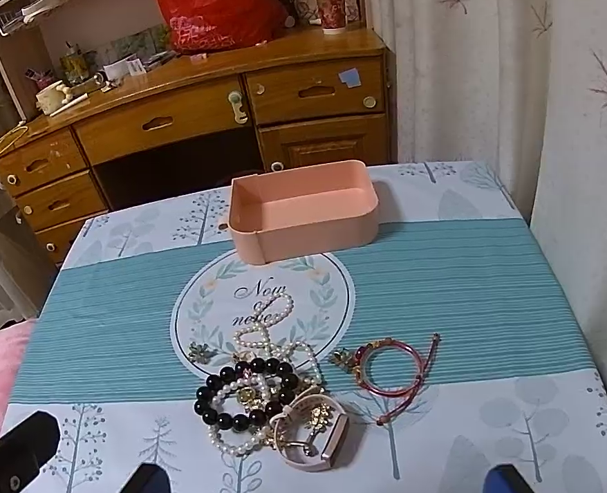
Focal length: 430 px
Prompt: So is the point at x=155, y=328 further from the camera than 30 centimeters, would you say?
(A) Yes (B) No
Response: A

